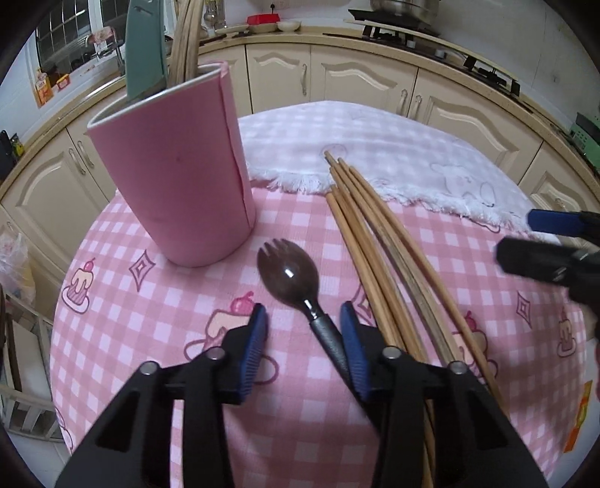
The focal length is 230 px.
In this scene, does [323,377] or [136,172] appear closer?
[136,172]

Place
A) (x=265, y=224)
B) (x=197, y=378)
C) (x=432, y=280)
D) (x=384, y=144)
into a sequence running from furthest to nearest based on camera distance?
(x=384, y=144) > (x=265, y=224) > (x=432, y=280) > (x=197, y=378)

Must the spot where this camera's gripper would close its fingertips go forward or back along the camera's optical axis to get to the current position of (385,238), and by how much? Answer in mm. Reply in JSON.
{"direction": "forward", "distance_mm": 21}

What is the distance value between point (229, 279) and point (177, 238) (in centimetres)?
4.1

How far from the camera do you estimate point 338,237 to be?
0.16 m

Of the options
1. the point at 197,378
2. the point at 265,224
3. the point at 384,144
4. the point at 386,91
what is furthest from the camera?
the point at 386,91

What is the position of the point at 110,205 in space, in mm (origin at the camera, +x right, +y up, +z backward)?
(-208, 49, -182)

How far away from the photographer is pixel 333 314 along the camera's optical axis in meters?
0.13

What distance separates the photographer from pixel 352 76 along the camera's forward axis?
1.963 feet

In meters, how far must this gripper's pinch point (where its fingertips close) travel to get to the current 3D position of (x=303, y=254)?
0.03

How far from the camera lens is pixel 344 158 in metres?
0.20

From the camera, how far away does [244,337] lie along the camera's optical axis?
0.09 m

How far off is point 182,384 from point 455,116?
0.76 m

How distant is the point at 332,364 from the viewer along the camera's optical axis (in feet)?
0.36

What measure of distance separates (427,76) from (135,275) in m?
0.76

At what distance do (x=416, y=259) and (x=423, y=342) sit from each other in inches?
2.17

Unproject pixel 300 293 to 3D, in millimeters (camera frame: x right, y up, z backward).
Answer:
(-1, -23, -126)

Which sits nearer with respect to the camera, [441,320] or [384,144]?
[441,320]

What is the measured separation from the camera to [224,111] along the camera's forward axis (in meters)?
0.09

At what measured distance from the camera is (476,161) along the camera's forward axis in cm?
22.0

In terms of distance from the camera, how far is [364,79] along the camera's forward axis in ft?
1.90

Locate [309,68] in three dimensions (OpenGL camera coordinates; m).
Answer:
(0.029, 0.690, -0.672)

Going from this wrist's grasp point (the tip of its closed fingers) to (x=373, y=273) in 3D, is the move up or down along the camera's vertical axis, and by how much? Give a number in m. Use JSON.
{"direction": "up", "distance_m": 0.021}

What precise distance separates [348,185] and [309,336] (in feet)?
0.39

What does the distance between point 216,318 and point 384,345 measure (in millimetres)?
93

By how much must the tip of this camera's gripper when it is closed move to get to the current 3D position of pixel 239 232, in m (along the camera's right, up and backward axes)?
(-0.040, 0.047, -0.014)

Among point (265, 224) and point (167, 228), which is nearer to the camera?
point (167, 228)
